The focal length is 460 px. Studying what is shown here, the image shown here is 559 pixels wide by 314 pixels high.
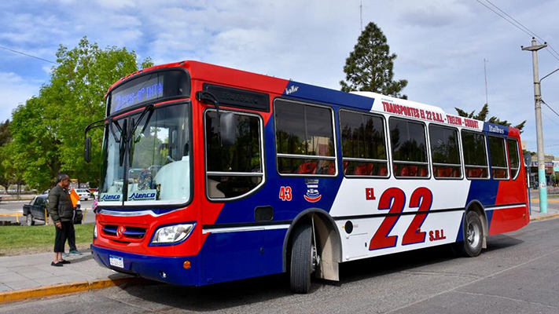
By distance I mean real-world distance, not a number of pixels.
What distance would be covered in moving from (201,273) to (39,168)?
1402 inches

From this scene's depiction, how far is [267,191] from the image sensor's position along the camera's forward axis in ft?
20.6

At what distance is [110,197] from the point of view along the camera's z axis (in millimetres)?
6520

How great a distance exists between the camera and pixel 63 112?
2233 centimetres

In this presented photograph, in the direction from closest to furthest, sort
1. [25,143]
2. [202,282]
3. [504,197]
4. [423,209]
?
[202,282], [423,209], [504,197], [25,143]

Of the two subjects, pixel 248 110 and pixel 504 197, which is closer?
pixel 248 110

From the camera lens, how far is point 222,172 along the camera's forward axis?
5.86m

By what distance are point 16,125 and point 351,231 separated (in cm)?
3890

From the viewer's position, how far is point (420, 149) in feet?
30.1

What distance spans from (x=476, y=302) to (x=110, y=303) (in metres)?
5.09

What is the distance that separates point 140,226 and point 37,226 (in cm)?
1457

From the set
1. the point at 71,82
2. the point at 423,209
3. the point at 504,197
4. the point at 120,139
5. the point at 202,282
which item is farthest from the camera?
the point at 71,82

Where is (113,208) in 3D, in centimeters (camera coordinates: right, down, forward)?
(-233, 72, 639)

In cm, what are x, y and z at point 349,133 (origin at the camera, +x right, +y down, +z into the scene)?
(119, -40, 777)

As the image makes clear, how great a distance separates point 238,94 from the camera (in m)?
6.23

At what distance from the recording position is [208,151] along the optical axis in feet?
18.9

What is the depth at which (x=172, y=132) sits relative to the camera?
583cm

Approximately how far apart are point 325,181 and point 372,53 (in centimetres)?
3138

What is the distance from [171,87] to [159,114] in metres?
0.39

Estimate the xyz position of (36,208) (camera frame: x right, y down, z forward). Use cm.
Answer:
(-1191, 253, 2233)

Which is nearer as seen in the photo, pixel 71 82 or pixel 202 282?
pixel 202 282

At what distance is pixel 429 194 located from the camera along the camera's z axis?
30.0 feet

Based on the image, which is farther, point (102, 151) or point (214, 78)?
point (102, 151)
